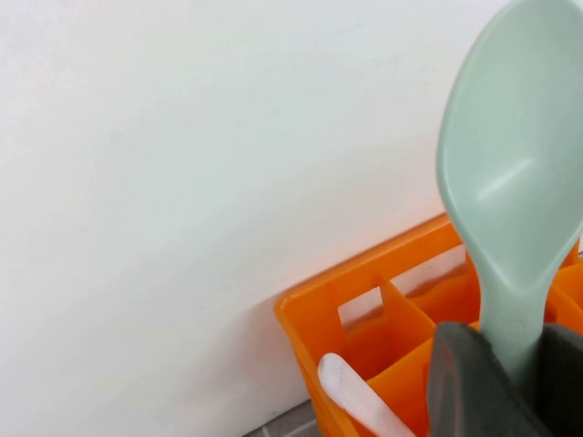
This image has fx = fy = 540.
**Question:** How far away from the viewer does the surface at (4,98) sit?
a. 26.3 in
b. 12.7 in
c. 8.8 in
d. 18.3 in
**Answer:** c. 8.8 in

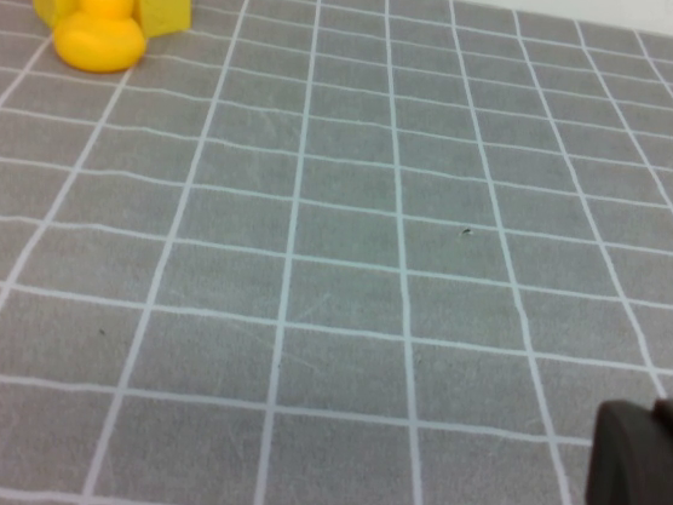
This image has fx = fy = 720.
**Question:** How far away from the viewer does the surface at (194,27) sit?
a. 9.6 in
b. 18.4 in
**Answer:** b. 18.4 in

